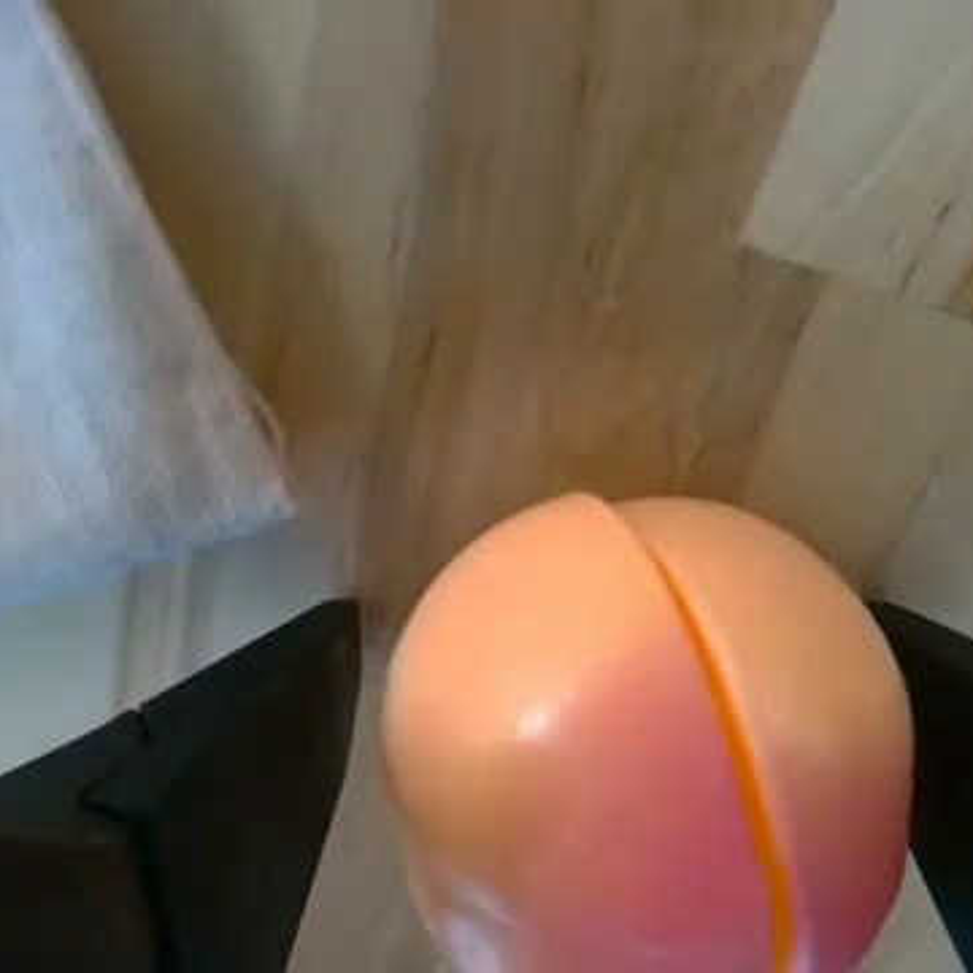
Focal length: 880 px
How far is the pink-orange toy peach from my fingertips (meters)?
0.034 meters
